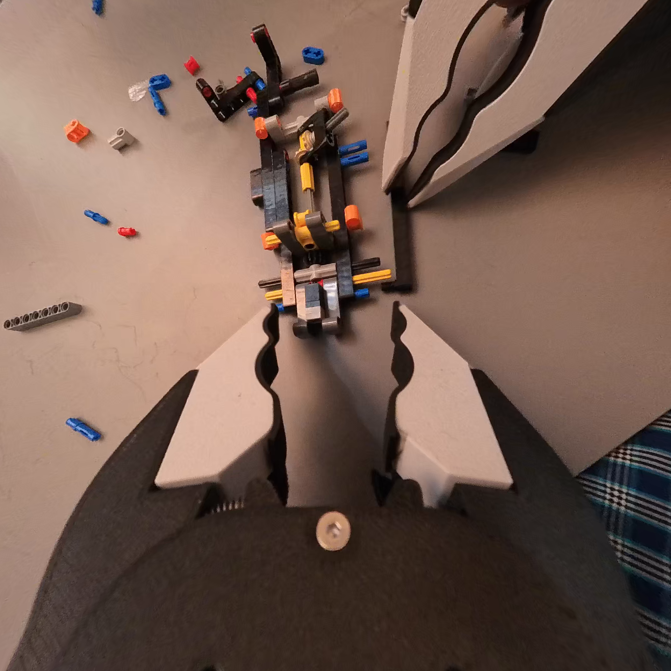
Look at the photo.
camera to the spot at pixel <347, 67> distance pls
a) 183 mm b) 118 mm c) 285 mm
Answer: a)
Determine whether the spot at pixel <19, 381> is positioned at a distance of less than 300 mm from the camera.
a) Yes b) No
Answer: a)
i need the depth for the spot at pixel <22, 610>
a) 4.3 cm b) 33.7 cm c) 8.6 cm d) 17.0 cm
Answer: d)
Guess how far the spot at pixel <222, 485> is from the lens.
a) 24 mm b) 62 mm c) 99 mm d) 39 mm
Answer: b)
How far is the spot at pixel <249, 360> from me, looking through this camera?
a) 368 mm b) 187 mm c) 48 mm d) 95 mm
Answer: d)
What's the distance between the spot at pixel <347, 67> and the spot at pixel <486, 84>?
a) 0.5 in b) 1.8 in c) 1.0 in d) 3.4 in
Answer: d)
